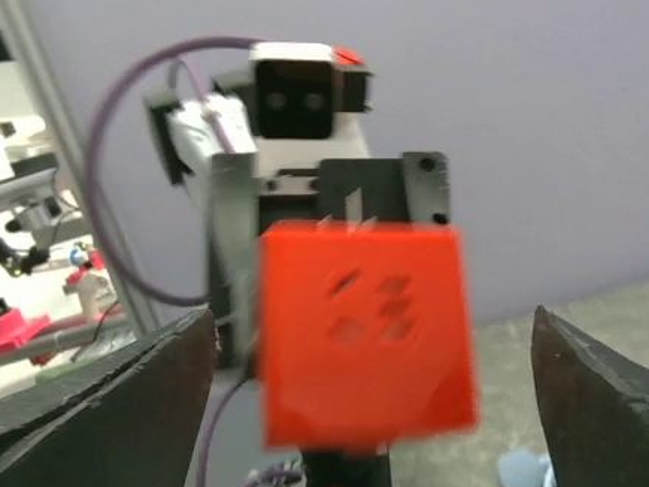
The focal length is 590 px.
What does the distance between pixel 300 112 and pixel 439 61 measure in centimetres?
49.5

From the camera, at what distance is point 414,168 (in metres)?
0.272

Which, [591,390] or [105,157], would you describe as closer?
[591,390]

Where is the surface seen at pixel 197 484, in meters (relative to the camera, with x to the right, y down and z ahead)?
(-0.131, 0.252, 0.627)

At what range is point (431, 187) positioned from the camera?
26.6cm

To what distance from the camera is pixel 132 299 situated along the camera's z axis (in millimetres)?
811

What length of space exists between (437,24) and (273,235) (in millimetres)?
637

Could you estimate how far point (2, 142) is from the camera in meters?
3.658

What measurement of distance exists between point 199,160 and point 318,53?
21.9 centimetres

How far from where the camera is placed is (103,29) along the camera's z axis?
74.8cm

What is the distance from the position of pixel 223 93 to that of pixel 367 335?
1.303 ft

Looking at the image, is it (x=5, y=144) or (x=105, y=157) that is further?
(x=5, y=144)

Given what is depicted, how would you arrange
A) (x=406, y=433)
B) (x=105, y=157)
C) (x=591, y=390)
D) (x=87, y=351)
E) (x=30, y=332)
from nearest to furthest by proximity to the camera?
1. (x=591, y=390)
2. (x=406, y=433)
3. (x=105, y=157)
4. (x=87, y=351)
5. (x=30, y=332)

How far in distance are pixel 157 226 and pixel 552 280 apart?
549mm

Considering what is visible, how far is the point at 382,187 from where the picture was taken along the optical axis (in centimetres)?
27.9

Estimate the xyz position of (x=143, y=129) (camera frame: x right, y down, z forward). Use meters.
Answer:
(-0.227, -0.145, 0.779)

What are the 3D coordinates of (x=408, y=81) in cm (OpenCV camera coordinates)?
(10.7, -20.6, 74.6)

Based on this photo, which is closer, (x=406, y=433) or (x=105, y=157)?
(x=406, y=433)

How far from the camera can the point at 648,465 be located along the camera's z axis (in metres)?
0.074

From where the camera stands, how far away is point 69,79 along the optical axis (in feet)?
2.509

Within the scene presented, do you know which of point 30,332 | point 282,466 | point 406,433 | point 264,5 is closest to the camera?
point 406,433

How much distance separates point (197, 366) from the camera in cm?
14.2
